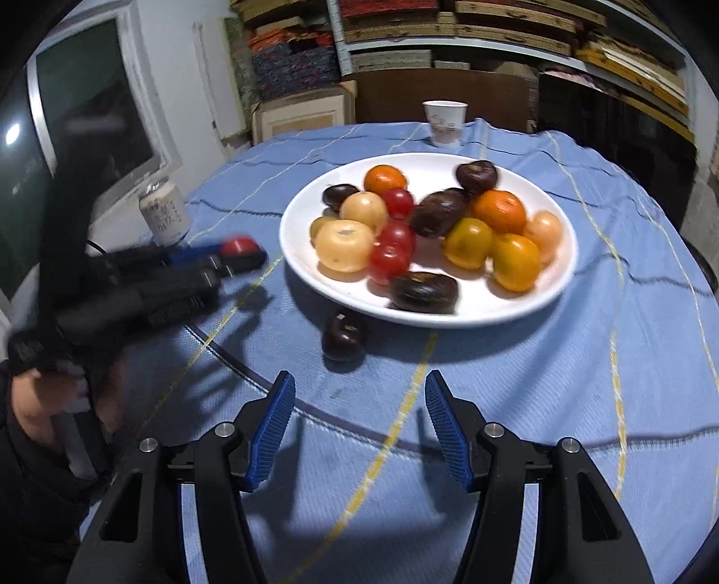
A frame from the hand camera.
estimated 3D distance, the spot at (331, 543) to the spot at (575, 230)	34.2 cm
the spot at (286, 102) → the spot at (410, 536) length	168.1 cm
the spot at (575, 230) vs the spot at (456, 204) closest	The spot at (456, 204)
